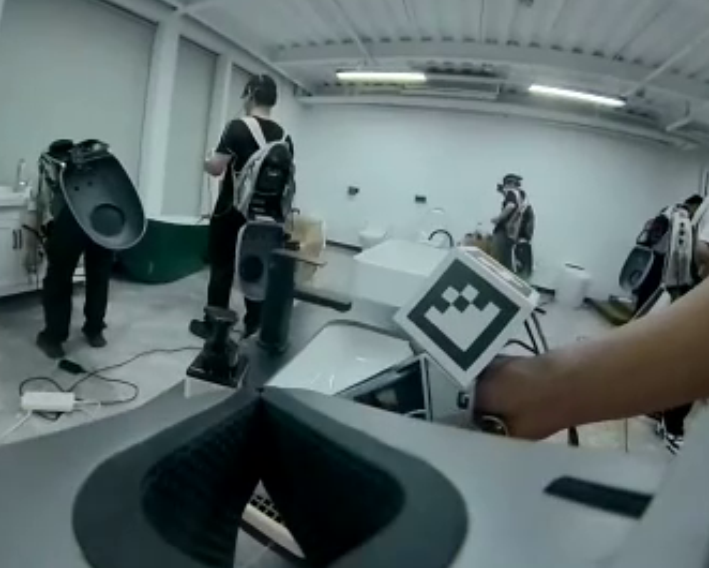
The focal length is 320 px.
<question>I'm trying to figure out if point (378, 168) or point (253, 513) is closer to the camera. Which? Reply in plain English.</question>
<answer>Of point (378, 168) and point (253, 513), the one in front from the camera's view is point (253, 513).</answer>
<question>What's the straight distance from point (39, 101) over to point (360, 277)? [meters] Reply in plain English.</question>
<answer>The 3D distance between point (39, 101) and point (360, 277) comes to 2.8 m.</answer>
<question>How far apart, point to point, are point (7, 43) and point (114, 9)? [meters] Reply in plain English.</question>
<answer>The 3D distance between point (7, 43) and point (114, 9) comes to 1.1 m.</answer>
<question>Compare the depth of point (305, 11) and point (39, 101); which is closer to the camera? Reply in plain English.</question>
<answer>When point (305, 11) and point (39, 101) are compared by distance to the camera, the closer is point (39, 101).</answer>
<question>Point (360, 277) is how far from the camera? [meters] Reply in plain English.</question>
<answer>Point (360, 277) sits 2.3 m from the camera.</answer>
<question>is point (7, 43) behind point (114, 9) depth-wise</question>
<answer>nope</answer>
